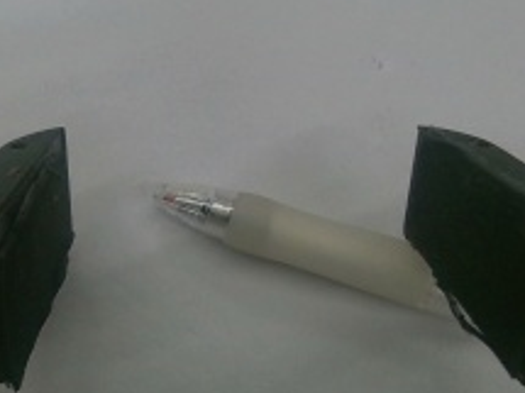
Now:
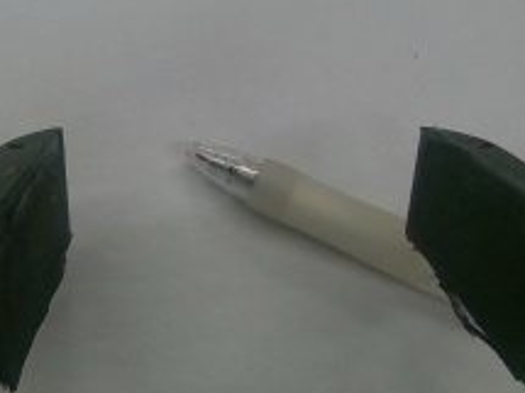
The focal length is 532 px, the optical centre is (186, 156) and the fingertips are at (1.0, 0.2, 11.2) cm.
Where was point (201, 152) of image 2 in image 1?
[169, 195]
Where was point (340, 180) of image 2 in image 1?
[321, 201]
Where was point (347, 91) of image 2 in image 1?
[318, 105]
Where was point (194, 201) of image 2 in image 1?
[167, 244]
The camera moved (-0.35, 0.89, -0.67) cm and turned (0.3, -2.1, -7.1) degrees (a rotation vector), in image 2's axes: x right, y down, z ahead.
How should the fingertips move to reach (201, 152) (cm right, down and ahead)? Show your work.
In image 1: (169, 195)
Lens distortion: small
Corrected for the turn = (169, 195) rotated by (-0.3, 2.1, 7.1) degrees = (184, 197)
Shift in y = 197 - 152 = 45 px
Pixels from centre = 197 - 156 = 41 px
Depth = (focal length * move down - pixels from centre * move ahead) / shift = (532 * 0.89 - 41 * (-0.67)) / 45 = (473.48 - (-27.47)) / 45 = 500.95 / 45 = 11.1 cm
Right of the camera = (x - centre x) * depth / focal length = (201 - 186) * 11.1 / 532 = 0.3 cm
Down from the camera = (y - centre y) * depth / focal length = (152 - 156) * 11.1 / 532 = -0.1 cm
From the fingertips = (right, down, depth) - fingertips = (0.3, -0.1, 11.1) - (1.0, 0.2, 11.2) = (-0.7, -0.3, -0.1) cm
Between the fingers? yes
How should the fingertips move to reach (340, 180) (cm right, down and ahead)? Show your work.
In image 1: (321, 201)
Lens distortion: small
Corrected for the turn = (321, 201) rotated by (-0.3, 2.1, 7.1) degrees = (335, 222)
Shift in y = 222 - 180 = 42 px
Pixels from centre = 222 - 156 = 66 px
Depth = (focal length * move down - pixels from centre * move ahead) / shift = (532 * 0.89 - 66 * (-0.67)) / 42 = (473.48 - (-44.22)) / 42 = 517.7 / 42 = 12.3 cm
Right of the camera = (x - centre x) * depth / focal length = (340 - 186) * 12.3 / 532 = 3.6 cm
Down from the camera = (y - centre y) * depth / focal length = (180 - 156) * 12.3 / 532 = 0.6 cm
From the fingertips = (right, down, depth) - fingertips = (3.6, 0.6, 12.3) - (1.0, 0.2, 11.2) = (2.6, 0.4, 1.1) cm
Between the fingers? maybe
